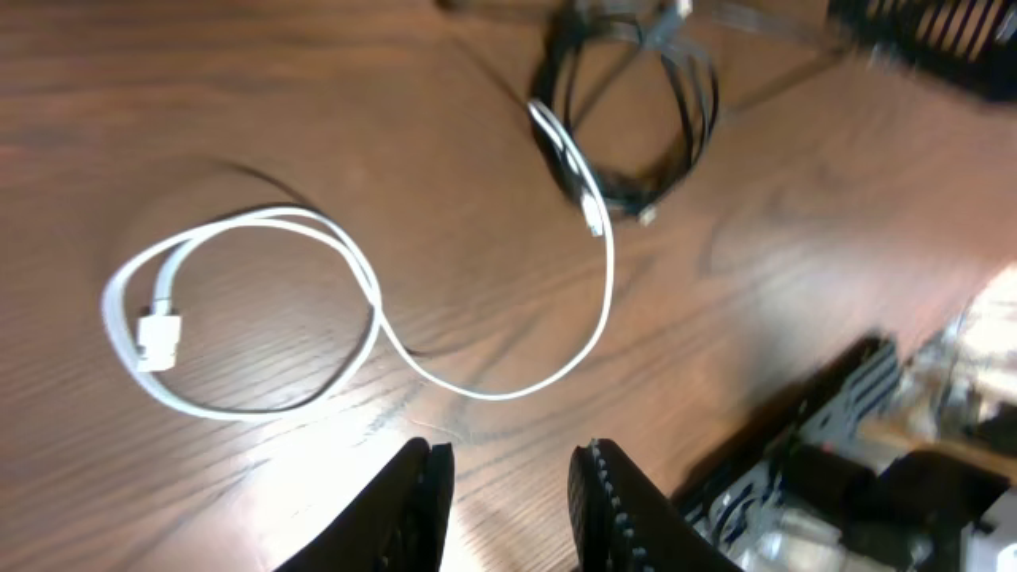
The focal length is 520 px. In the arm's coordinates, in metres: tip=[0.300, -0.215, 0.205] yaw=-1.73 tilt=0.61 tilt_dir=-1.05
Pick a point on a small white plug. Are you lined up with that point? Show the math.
Small white plug: pixel (161, 324)
Going straight down, the gripper lands at: (321, 316)
Error right in the picture ≈ -0.075 m
Error up in the picture ≈ 0.000 m
Picture right, in the arm's axes = (cos(yaw), sin(yaw)) = (cos(-1.73), sin(-1.73)) = (-0.159, -0.987)
Picture up, in the arm's axes = (-sin(yaw), cos(yaw)) = (0.987, -0.159)
Move = error right × picture right + error up × picture up = -0.075 × (-0.159, -0.987) + 0.000 × (0.987, -0.159) = (0.012, 0.074) m
New position = tip + move = (0.300, -0.215) + (0.012, 0.074) = (0.312, -0.141) m
Length of the move = √(0.012² + 0.074²) = 0.075 m
Lined up (within 0.02 m)? 0.075 ≥ 0.02, so no
